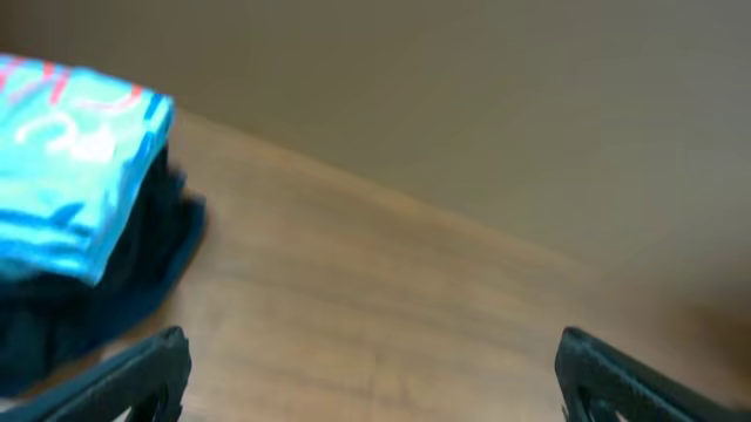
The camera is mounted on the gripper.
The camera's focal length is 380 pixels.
Input: Need the left-right offset of the blue cloth @ (85, 123) wrt the fingertips.
Output: Left: 9.4 inches.
Input: Operator question: is the black garment @ (61, 315) on the right of the gripper?
Output: No.
Input: How far must the end effector move forward until its tips are level with the blue cloth @ (85, 123)?
Output: 9.4 inches.
Input: Would moving the gripper 2 inches in its pointing direction leave it still before the black garment @ (61, 315)?
Output: Yes.
